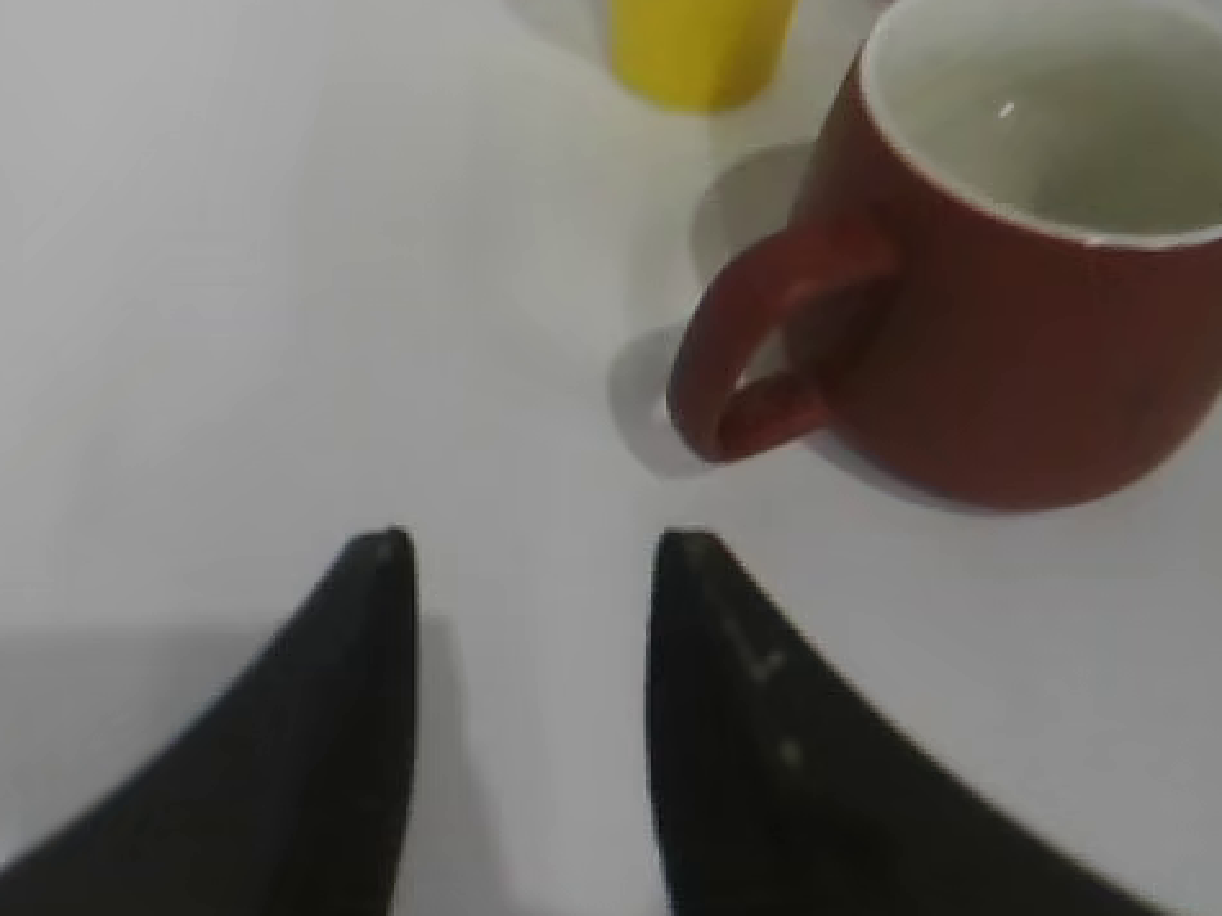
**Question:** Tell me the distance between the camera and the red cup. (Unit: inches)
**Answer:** 8.5 in

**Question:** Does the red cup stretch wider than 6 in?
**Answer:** no

